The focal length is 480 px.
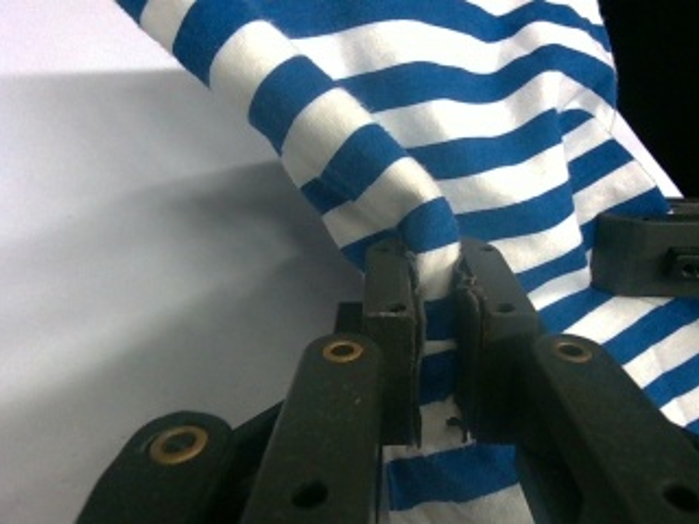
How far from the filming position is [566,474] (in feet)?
0.204

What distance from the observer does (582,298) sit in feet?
0.438

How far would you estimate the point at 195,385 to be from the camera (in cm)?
13.3

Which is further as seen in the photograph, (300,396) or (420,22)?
(420,22)

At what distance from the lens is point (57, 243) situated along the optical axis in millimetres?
133

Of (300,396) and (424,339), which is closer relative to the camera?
(300,396)

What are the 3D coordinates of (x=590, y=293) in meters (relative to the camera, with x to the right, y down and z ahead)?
(0.071, 0.009, 0.135)

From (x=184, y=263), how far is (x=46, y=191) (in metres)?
0.041

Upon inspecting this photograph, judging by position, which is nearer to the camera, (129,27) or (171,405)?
(171,405)

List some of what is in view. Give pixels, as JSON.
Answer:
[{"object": "striped garment", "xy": [435, 164]}]

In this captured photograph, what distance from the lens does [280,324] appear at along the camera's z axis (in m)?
0.153

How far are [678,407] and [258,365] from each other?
12.7 cm

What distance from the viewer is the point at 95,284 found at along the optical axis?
5.22 inches

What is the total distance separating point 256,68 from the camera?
0.262 ft

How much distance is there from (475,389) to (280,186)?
0.390 feet

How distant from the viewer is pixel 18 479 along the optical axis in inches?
4.26

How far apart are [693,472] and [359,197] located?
6.6cm

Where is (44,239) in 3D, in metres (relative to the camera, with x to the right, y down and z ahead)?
(-0.081, -0.006, 0.132)
